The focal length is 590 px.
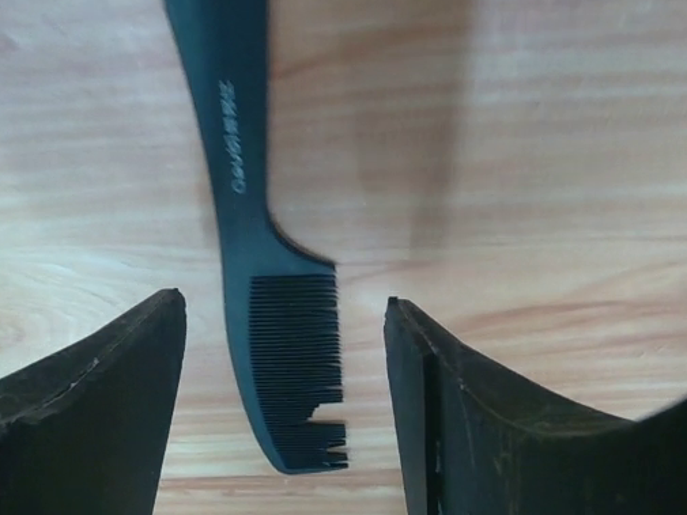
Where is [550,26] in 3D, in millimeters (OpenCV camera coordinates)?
(43, -49, 123)

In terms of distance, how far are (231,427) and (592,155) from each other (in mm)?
159

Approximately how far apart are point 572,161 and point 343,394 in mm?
112

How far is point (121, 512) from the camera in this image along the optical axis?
10.3 cm

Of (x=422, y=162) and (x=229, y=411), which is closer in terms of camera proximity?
(x=422, y=162)

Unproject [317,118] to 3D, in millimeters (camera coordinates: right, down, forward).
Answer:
(-6, -33, 136)

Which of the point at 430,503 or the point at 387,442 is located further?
the point at 387,442

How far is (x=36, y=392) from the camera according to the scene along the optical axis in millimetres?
82

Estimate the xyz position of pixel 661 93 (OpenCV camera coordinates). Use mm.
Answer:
(71, -37, 134)

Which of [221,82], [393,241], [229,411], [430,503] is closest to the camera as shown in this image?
[430,503]

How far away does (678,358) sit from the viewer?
0.198 metres

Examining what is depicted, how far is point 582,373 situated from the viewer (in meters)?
0.203

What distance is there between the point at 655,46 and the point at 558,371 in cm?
11.3

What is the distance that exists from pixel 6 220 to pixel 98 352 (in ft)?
0.260

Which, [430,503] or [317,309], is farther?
[317,309]

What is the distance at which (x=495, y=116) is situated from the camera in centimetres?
13.7

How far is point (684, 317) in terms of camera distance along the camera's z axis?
0.185 m

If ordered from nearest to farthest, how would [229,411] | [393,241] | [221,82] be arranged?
[221,82] → [393,241] → [229,411]

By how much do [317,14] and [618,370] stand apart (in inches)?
6.11

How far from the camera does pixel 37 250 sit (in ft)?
0.534

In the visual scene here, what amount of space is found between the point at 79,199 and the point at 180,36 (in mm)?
56

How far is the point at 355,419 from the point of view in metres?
0.221

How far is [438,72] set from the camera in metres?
0.130
